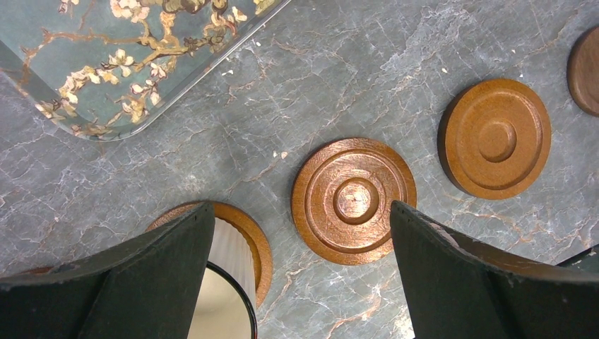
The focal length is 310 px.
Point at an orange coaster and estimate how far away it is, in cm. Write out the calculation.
Pixel: (583, 63)
Opposite edges: (583, 34), (583, 109)
Apparent size = 109 - 34 = 75 px
True size ≈ 7.0 cm
Depth = focal length * true size / apparent size = 310 * 7.0 / 75 = 28.9 cm
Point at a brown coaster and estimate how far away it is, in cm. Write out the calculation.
Pixel: (354, 176)
Opposite edges: (321, 256), (381, 143)
Apparent size = sqrt((381 - 321)^2 + (256 - 143)^2) = 128 px
True size ≈ 10.8 cm
Depth = focal length * true size / apparent size = 310 * 10.8 / 128 = 26.2 cm
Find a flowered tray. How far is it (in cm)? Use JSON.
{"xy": [104, 58], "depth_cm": 22.4}
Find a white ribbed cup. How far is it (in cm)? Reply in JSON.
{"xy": [223, 320], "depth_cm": 22.3}
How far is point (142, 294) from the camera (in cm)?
8.3
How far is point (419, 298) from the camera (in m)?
0.110
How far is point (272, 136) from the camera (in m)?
0.253
